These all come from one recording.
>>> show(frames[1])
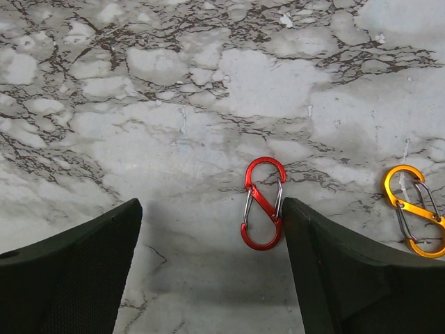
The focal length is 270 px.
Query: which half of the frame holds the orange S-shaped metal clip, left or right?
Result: right
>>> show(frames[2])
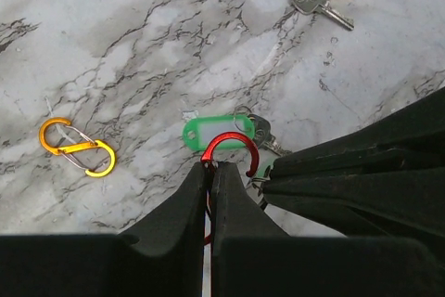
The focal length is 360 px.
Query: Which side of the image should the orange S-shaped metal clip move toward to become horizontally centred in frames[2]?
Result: right
